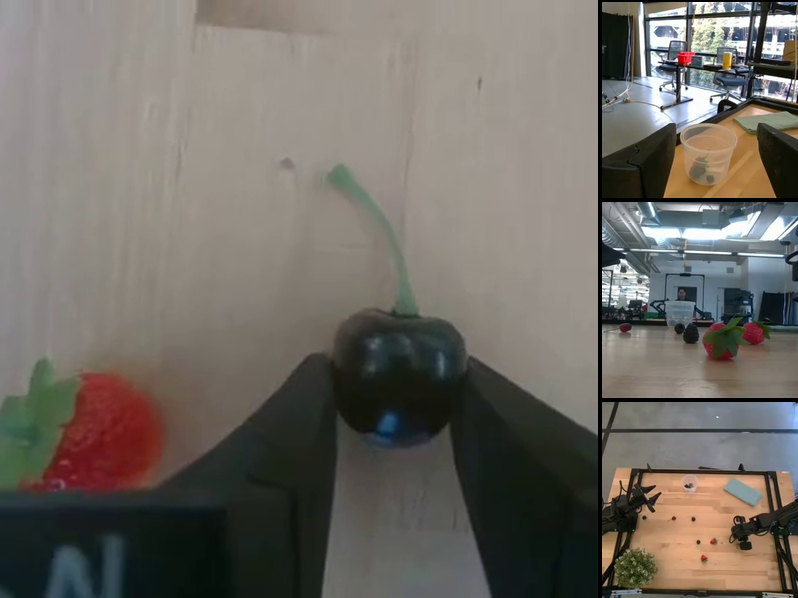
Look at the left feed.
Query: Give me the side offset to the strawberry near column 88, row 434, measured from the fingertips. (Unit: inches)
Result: Left 2.1 in.
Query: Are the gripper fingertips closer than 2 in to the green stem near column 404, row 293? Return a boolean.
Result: True
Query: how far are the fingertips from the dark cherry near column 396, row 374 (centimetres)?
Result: Around 1.7 cm.
